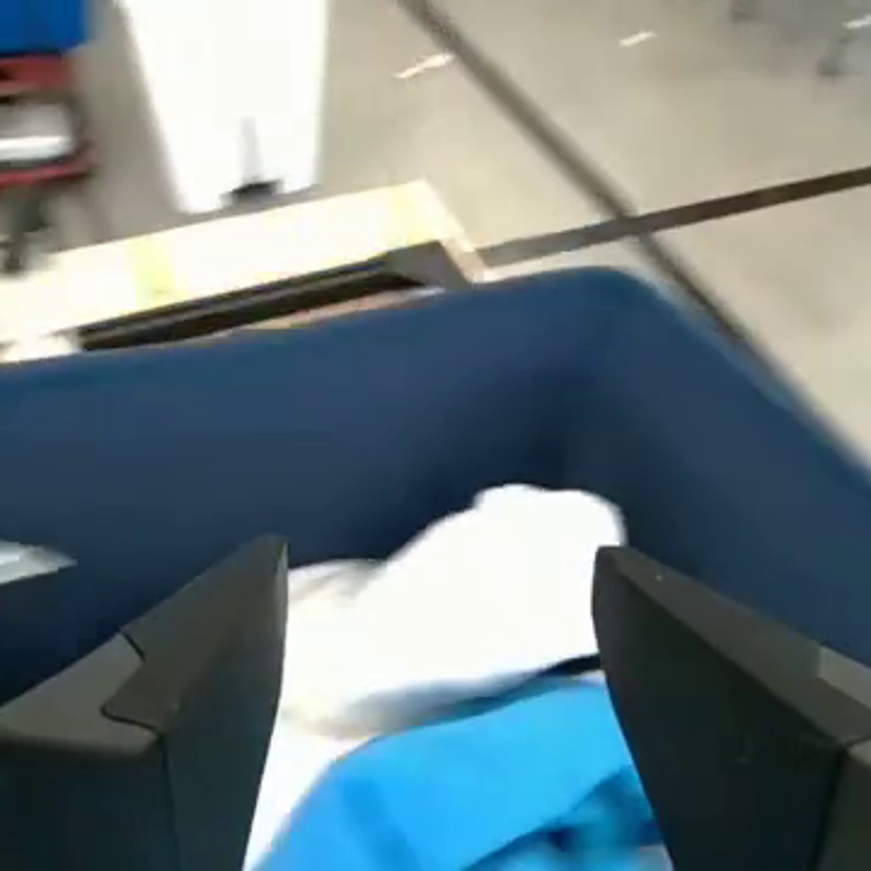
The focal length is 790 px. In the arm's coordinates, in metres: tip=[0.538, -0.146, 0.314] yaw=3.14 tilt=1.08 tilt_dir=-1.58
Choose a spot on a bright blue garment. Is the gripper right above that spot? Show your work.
Bright blue garment: pixel (502, 775)
Spot straight below the gripper: (413, 788)
Error right in the image: about 0.021 m
Error up in the image: about 0.004 m
Image right, in the arm's axes = (cos(yaw), sin(yaw)) = (cos(3.14), sin(3.14)) = (-1.000, 0.002)
Image up, in the arm's axes = (-sin(yaw), cos(yaw)) = (-0.002, -1.000)
Move = error right * image right + error up * image up = 0.021 * (-1.000, 0.002) + 0.004 * (-0.002, -1.000) = (-0.021, -0.004) m
Target = tip + move = (0.538, -0.146) + (-0.021, -0.004) = (0.517, -0.150) m
Length of the move = sqrt((-0.021)^2 + (-0.004)^2) = 0.021 m
Lined up (within 0.02 m)? 0.021 >= 0.02, so no
